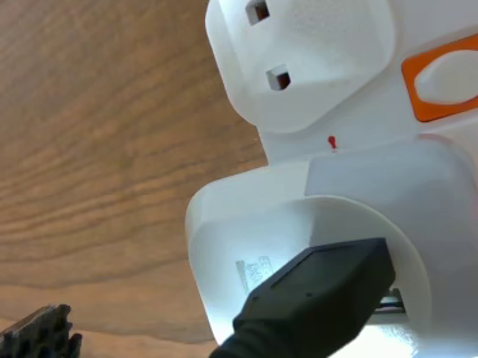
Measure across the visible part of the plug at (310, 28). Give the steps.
Real span ≈ 4.5 cm
Endpoints: (216, 57), (388, 5)
Span in the image = √((388 - 216)² + (57 - 5)²) = 180 px
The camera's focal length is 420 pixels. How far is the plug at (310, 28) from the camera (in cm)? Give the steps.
Depth = focal length · real span / span in the image = 420 · 4.5 / 180 = 10.5 cm
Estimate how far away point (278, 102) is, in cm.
10.9
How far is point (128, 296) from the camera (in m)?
0.201
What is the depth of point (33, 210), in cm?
22.4
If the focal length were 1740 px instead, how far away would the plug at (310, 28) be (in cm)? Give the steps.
Depth = focal length · real span / span in the image = 1740 · 4.5 / 180 = 43.5 cm
